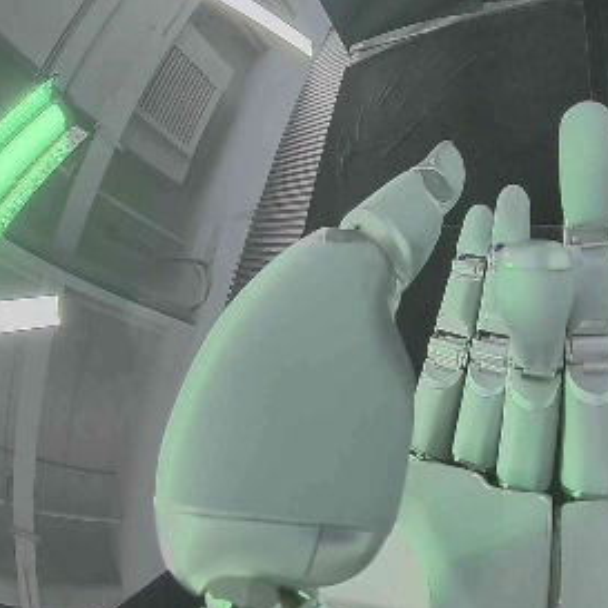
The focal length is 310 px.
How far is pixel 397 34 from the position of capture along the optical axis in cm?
107.6

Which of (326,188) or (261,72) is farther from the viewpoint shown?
(261,72)

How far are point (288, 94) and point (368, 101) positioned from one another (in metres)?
0.726

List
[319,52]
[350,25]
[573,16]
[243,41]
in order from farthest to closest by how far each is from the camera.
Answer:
1. [243,41]
2. [319,52]
3. [350,25]
4. [573,16]

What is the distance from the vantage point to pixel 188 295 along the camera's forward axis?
1734 mm

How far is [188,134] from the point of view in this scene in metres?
1.750

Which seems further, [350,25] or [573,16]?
[350,25]

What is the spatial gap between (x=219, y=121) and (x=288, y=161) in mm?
764

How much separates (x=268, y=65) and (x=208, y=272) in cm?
125.5

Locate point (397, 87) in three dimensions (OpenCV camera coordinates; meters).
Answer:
(0.326, -0.668, 1.003)

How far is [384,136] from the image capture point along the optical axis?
3.236ft

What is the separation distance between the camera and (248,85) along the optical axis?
75.84 inches

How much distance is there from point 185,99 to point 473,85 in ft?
5.414

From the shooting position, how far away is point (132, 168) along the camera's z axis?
159.4 cm

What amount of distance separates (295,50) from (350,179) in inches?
41.26

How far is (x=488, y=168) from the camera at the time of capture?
68.6 centimetres

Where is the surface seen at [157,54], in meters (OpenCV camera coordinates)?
(-0.874, -1.037, 1.389)

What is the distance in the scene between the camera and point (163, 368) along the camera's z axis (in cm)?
165.1

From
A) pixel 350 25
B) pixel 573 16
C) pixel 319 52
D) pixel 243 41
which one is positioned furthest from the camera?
pixel 243 41

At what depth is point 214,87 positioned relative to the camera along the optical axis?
1.794m

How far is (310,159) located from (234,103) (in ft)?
3.214

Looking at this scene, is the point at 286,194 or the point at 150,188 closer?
the point at 286,194

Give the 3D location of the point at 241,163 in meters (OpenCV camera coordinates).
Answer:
(-0.399, -0.662, 1.769)
